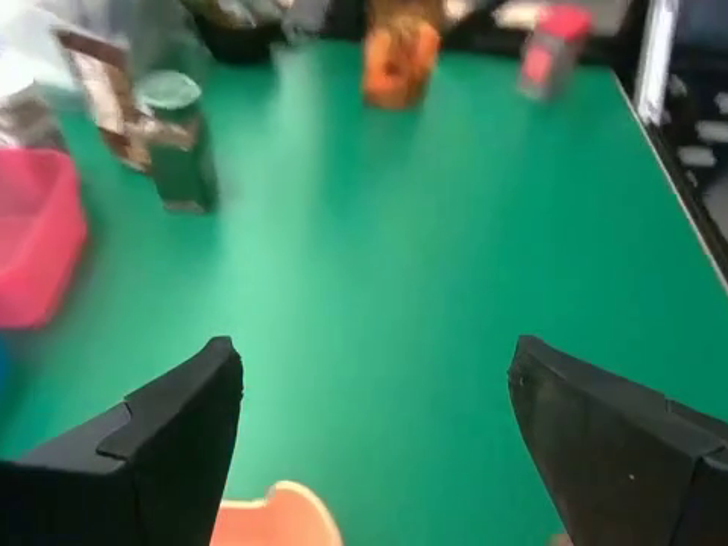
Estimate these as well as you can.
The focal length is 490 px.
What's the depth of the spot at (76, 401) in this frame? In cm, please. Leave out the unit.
31.0
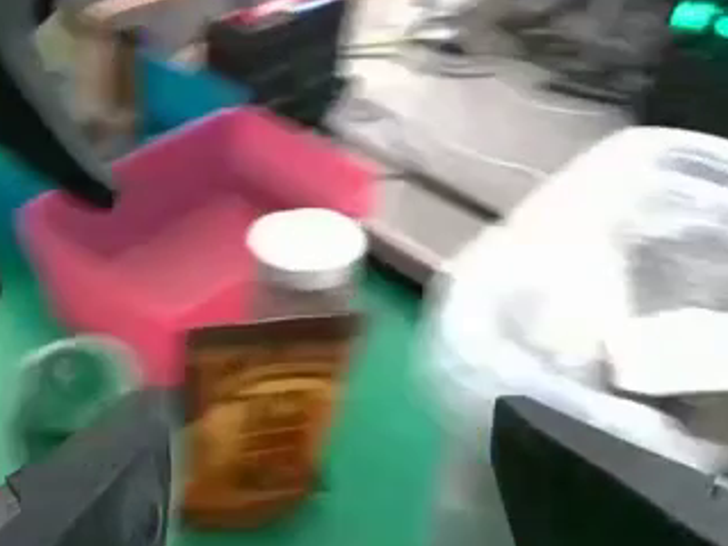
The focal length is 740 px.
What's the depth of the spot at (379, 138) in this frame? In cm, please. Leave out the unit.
242.9
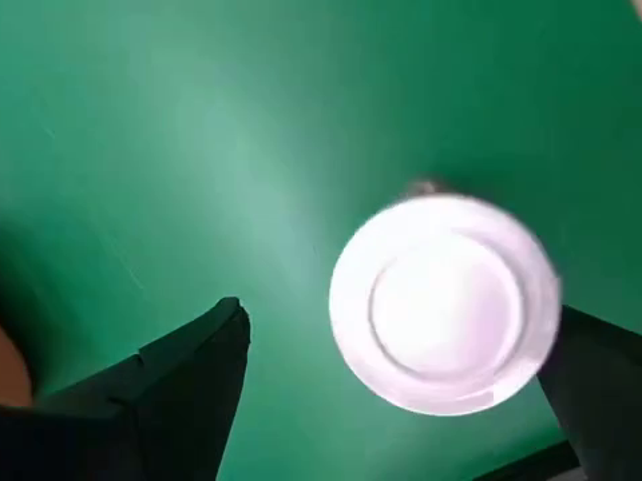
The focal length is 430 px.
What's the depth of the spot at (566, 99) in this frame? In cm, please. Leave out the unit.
17.6
